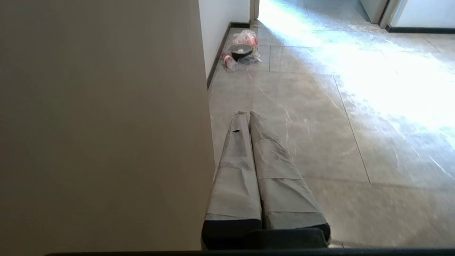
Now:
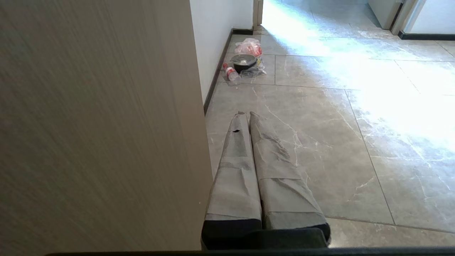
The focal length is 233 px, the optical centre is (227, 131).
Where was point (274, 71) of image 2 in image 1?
[269, 59]
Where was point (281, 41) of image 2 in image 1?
[276, 33]
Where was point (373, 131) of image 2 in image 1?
[357, 110]
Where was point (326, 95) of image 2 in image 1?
[315, 80]
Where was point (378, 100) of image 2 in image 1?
[363, 84]
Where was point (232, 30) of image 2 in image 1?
[230, 23]
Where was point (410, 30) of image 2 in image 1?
[396, 23]
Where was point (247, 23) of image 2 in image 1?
[244, 17]
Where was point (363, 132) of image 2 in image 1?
[348, 111]
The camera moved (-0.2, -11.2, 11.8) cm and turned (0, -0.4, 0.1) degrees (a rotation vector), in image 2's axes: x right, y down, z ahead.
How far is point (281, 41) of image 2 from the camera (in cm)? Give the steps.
In image 1: (276, 33)
Lens distortion: small
Without the rotation = (276, 33) rotated by (0, 0.4, -0.1) degrees = (278, 33)
Shift in y = 33 - 41 = -8 px, too small to triangulate
Depth by eye ~ 187.1 cm
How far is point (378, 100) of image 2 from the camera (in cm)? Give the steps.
In image 1: (363, 84)
Lens distortion: small
Without the rotation = (363, 84) rotated by (0, 0.4, -0.1) degrees = (365, 84)
Shift in y = 84 - 100 = -16 px
Pixels from centre = 84 - 131 = -47 px
Depth = (focal length * move down - pixels from centre * move ahead) / shift = (233 * (-11.2) - (-47) * 11.8) / (-16) = (-2609.6 - (-554.6)) / (-16) = -2055 / (-16) = 128.4 cm
